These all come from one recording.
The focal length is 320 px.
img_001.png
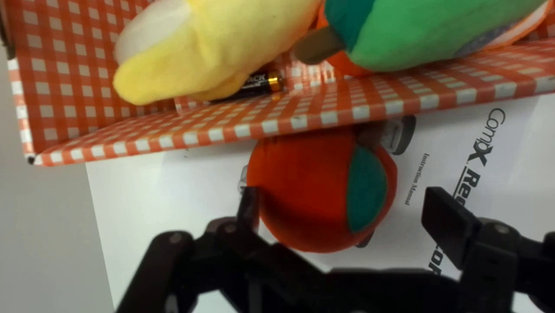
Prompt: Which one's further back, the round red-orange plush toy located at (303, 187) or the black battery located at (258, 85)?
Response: black battery

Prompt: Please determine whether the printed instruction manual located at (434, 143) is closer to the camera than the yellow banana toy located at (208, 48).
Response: no

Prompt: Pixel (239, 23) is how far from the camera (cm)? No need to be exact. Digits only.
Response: 15

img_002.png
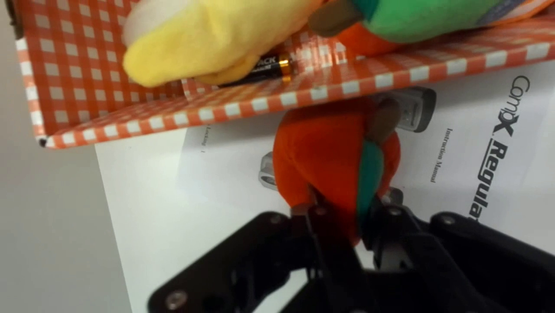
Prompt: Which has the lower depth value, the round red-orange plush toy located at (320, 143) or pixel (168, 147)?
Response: round red-orange plush toy located at (320, 143)

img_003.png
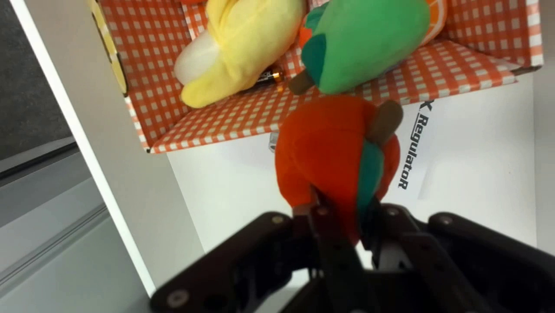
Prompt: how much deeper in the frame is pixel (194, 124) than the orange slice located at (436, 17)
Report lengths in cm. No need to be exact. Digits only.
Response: 4

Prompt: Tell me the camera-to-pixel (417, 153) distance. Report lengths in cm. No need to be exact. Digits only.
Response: 30

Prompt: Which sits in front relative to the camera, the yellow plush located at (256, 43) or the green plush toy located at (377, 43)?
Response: green plush toy

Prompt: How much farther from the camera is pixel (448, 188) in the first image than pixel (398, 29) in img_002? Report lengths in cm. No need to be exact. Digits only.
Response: 9

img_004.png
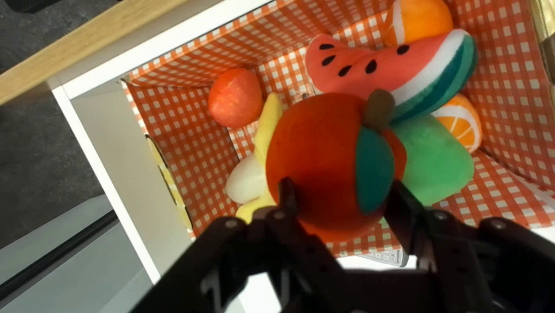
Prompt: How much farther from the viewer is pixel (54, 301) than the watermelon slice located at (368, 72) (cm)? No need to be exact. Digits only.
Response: 25

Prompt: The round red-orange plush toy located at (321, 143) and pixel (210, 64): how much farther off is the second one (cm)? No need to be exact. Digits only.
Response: 10

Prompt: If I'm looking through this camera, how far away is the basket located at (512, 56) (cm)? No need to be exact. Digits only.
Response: 19

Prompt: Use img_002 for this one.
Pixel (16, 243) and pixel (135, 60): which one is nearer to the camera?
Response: pixel (135, 60)

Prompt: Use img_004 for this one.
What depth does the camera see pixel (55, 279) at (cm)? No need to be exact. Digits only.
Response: 53

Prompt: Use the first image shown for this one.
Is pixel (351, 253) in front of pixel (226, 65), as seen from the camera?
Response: no

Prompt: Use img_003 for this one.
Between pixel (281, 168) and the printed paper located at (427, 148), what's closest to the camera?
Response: pixel (281, 168)

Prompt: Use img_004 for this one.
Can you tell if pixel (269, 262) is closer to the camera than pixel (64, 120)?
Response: yes

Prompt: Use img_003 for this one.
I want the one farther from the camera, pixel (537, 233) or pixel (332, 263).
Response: pixel (537, 233)

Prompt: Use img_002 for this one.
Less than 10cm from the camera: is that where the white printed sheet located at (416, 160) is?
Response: no

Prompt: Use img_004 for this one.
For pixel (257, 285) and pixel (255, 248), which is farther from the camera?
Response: pixel (257, 285)

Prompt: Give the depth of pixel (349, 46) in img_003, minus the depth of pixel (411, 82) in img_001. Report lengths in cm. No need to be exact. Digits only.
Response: 6

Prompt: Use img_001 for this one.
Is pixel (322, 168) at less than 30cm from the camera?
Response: yes

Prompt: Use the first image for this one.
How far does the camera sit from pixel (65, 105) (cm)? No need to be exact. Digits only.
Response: 15

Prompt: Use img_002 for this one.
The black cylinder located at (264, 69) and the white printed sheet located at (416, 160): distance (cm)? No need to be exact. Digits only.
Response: 11

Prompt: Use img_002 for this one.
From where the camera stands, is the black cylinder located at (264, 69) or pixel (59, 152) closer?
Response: black cylinder located at (264, 69)

